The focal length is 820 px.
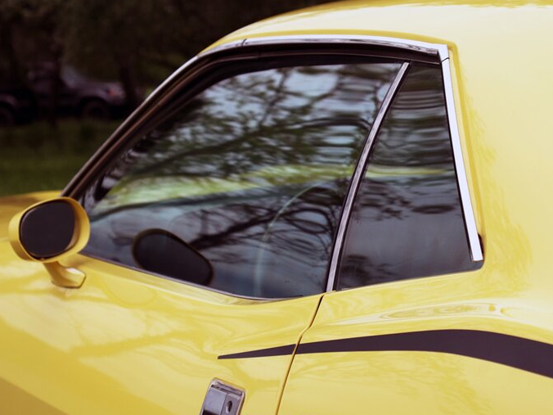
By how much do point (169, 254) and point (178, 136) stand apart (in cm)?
36

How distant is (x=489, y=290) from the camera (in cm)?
127

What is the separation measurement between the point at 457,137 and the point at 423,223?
253mm

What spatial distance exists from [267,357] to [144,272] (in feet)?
2.29

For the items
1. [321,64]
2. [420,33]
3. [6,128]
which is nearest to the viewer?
[420,33]

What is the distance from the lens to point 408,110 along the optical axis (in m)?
1.67

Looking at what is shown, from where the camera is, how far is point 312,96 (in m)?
2.64

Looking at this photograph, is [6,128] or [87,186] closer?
[87,186]

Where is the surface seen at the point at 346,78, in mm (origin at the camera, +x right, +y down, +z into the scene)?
(212, -391, 2476)

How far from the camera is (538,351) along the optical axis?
1117mm

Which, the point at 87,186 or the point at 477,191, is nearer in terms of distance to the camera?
the point at 477,191

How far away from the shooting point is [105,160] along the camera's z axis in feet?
7.61

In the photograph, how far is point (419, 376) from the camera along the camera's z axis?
3.99 ft

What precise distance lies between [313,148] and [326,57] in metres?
1.08

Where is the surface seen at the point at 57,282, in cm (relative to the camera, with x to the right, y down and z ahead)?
(-56, 19, 209)

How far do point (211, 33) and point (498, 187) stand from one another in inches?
553

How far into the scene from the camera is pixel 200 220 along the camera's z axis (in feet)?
8.09

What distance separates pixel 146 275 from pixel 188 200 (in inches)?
28.3

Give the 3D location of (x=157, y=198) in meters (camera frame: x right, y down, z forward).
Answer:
(-0.39, -0.03, 2.70)

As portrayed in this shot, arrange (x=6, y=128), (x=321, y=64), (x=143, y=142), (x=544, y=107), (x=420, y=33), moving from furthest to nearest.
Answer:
1. (x=6, y=128)
2. (x=143, y=142)
3. (x=321, y=64)
4. (x=420, y=33)
5. (x=544, y=107)

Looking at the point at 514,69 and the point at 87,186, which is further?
the point at 87,186

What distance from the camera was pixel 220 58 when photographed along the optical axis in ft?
6.77

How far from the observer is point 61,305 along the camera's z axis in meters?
2.04
